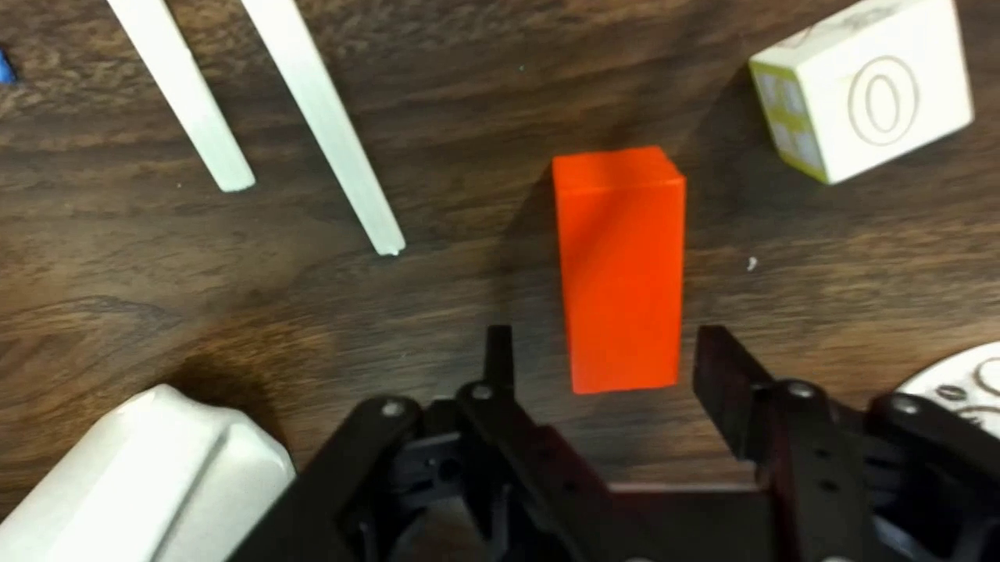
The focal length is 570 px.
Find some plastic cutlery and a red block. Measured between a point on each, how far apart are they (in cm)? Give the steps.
Plastic cutlery: at (333, 132), depth ~ 15.2 cm
Red block: at (626, 281), depth ~ 13.6 cm
Gap in the image plane ~ 8.4 cm
Depth gap = 15.2 - 13.6 = 1.6 cm
Distance = sqrt(gap in the image plane**2 + depth gap**2) = sqrt(8.4**2 + 1.6**2) = 8.6 cm
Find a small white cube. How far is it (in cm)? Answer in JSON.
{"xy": [883, 102], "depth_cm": 12.0}
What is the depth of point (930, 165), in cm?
15.4
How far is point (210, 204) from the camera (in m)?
0.17
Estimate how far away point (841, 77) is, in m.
0.12
